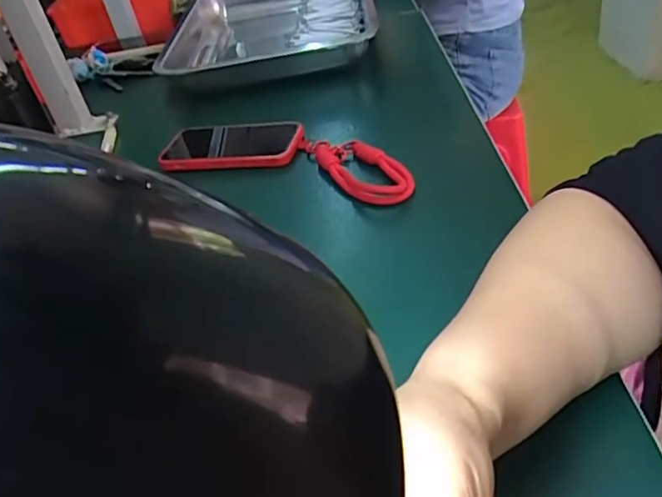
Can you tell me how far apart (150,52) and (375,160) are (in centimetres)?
46.4

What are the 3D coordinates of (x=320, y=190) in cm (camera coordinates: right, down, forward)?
(-0.9, -4.9, 49.5)

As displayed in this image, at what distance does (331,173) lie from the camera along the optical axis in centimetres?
50.5

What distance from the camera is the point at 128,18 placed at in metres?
0.966

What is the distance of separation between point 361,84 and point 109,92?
0.338m

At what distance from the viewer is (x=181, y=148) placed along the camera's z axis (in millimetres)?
551

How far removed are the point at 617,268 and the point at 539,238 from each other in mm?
39

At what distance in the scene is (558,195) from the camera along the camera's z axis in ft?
1.028

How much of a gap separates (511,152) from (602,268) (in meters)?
1.007

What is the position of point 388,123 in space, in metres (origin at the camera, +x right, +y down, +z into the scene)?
(0.077, -0.165, 0.779)

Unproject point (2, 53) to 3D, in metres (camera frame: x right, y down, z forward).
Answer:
(-0.299, -0.178, 0.548)

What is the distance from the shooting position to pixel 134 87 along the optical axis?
776 millimetres

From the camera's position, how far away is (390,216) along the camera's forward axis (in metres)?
0.459

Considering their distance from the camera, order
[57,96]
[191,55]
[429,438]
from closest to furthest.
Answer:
1. [429,438]
2. [57,96]
3. [191,55]

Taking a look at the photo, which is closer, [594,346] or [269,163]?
[594,346]

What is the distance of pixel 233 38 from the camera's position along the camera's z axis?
95.5cm

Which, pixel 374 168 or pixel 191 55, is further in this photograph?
pixel 191 55

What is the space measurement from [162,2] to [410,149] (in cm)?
45.9

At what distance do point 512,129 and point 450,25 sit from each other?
0.879ft

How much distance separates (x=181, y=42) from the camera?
904 millimetres

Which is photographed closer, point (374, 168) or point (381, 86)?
point (374, 168)

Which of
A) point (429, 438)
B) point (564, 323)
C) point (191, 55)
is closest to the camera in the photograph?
point (429, 438)

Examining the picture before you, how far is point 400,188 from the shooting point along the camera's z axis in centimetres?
44.7
